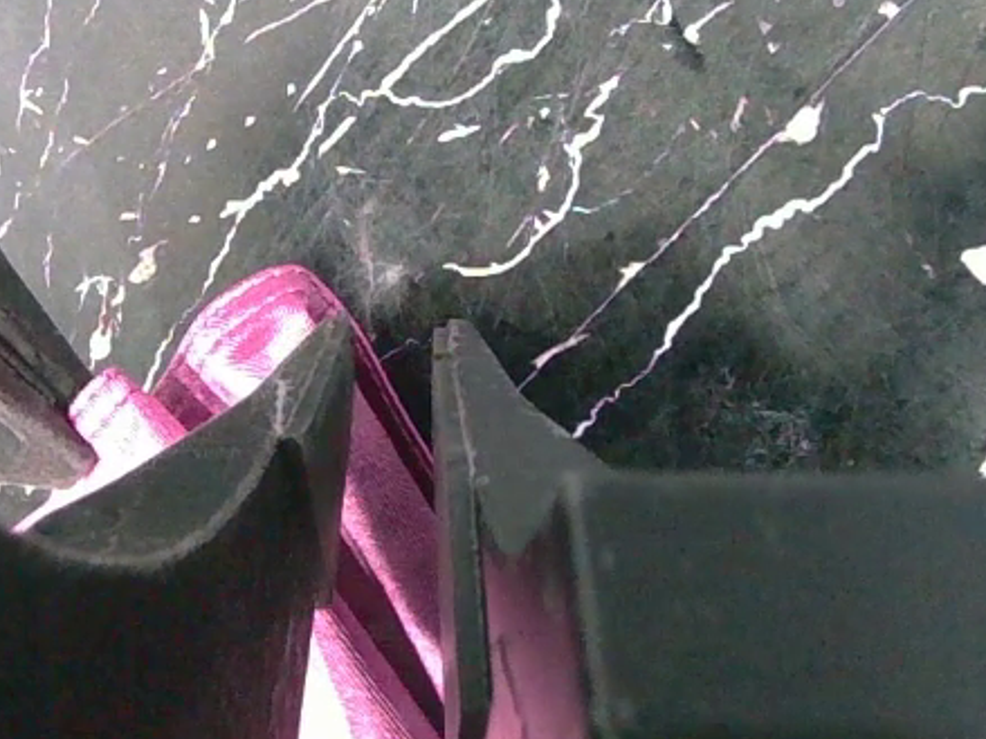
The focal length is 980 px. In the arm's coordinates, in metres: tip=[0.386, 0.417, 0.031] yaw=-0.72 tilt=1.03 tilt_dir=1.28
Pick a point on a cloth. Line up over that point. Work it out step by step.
Cloth: pixel (373, 686)
Where the gripper would land: (423, 335)
Gap right in the image ≈ 0.002 m
Gap up in the image ≈ -0.050 m
Image right, in the arm's axes = (cos(yaw), sin(yaw)) = (cos(-0.72), sin(-0.72)) = (0.752, -0.659)
Image up, in the arm's axes = (-sin(yaw), cos(yaw)) = (0.659, 0.752)
Move = gap right · image right + gap up · image up = 0.002 · (0.752, -0.659) + (-0.050) · (0.659, 0.752) = (-0.031, -0.039) m
New position = tip + move = (0.386, 0.417) + (-0.031, -0.039) = (0.355, 0.378) m
Length of the move = √((-0.031)² + (-0.039)²) = 0.050 m
Lined up before moving (within 0.02 m)? 0.050 ≥ 0.02, so no
